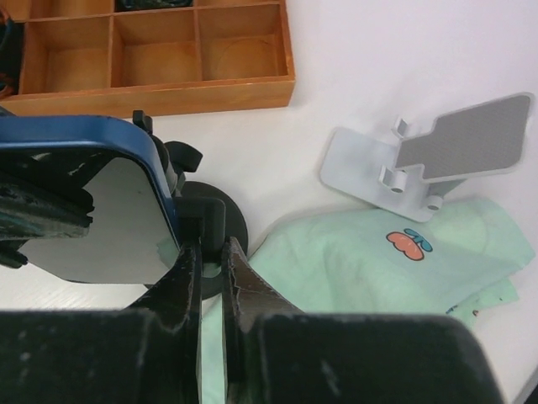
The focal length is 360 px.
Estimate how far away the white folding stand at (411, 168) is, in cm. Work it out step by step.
True span ≈ 14.9 cm
Edge pixels: (327, 185), (523, 148)
Apparent span = sqrt((523 - 327)^2 + (185 - 148)^2) = 199 px
Depth = focal length * true span / apparent span = 360 * 14.9 / 199 = 27.0 cm
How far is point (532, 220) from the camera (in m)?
0.340
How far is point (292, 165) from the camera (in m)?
0.361
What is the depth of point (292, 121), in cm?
37.3
